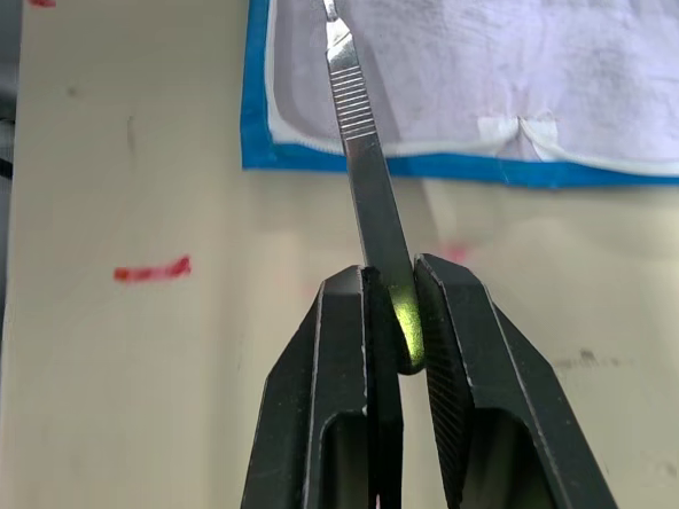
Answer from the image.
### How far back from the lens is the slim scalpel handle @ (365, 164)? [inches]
4.5

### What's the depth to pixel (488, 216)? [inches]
5.5

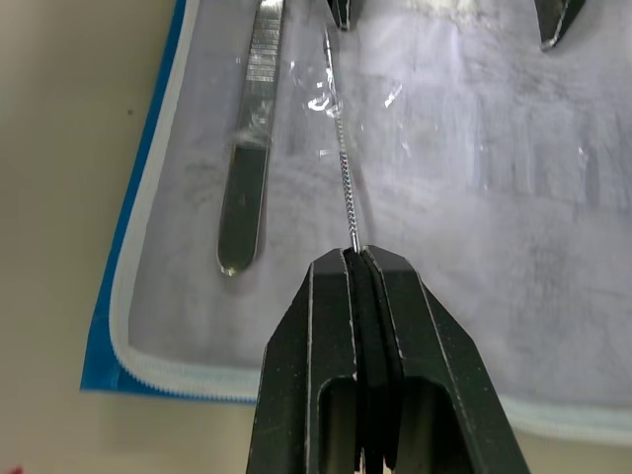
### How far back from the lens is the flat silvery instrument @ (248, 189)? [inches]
4.4

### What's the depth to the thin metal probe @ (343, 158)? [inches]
4.6

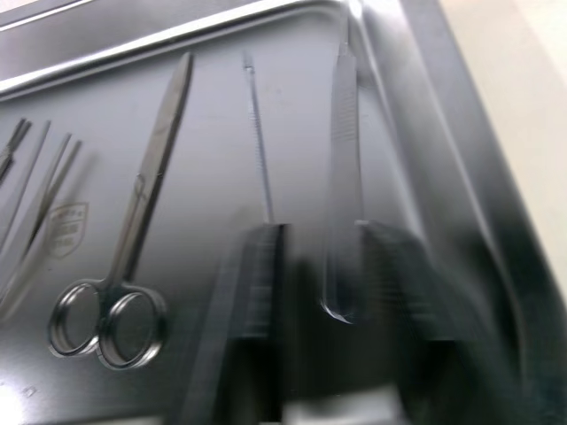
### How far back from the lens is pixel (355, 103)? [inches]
5.0

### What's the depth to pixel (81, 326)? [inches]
4.6

